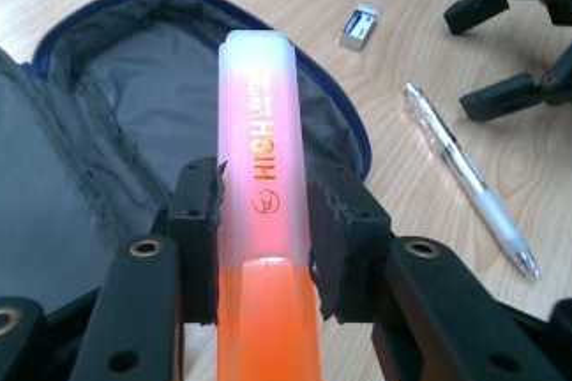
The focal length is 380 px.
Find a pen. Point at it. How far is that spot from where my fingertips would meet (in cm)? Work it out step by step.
Where the fingertips would meet: at (272, 202), depth ≈ 11.2 cm
Pen: at (419, 108), depth ≈ 25.7 cm
Forward = object depth − fingertip depth = 25.7 − 11.2 = 14.5 cm
Right of the fingertips ≈ 11.2 cm
Down from the fingertips ≈ -6.1 cm
Distance = √(forward² + right² + down²) = √(14.5² + 11.2² + (-6.1)²) = 19.3 cm
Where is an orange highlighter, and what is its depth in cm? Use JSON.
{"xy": [267, 332], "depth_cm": 8.9}
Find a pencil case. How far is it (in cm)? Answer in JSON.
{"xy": [34, 150], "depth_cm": 20.1}
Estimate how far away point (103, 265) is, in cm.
17.3
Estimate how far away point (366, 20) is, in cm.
29.9
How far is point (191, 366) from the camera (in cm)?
18.3
